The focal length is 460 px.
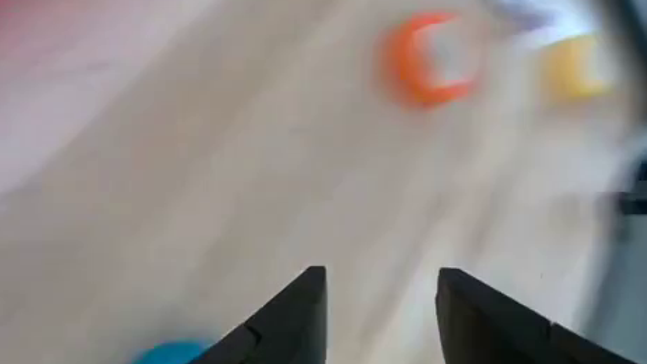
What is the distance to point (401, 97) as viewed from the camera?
31.8 cm

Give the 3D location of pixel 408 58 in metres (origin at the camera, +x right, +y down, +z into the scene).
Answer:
(0.055, -0.080, 0.295)

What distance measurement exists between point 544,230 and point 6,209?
40.4 cm

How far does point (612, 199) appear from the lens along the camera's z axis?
20.01 inches

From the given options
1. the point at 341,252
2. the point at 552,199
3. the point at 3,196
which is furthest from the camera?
the point at 552,199

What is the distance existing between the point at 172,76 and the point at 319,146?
91mm

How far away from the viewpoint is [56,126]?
0.194 meters

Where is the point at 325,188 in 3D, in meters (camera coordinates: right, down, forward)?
(0.002, 0.004, 0.272)

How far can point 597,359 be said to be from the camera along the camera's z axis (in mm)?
61

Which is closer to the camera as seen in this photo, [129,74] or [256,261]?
[129,74]

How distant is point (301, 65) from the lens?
272 millimetres

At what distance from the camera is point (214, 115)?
0.773 ft

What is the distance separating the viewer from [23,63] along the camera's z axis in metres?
0.190

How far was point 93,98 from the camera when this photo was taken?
8.01 inches

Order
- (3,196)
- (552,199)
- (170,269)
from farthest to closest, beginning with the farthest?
1. (552,199)
2. (170,269)
3. (3,196)

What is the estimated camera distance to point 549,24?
1.506ft

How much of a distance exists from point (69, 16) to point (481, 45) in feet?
1.005

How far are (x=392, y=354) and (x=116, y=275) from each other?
176mm

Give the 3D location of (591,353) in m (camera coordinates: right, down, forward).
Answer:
(0.039, 0.025, 0.063)

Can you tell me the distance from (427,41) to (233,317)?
0.215m

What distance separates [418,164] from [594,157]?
0.950ft

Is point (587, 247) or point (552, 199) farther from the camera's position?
point (587, 247)

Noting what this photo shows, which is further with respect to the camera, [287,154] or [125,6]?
[287,154]
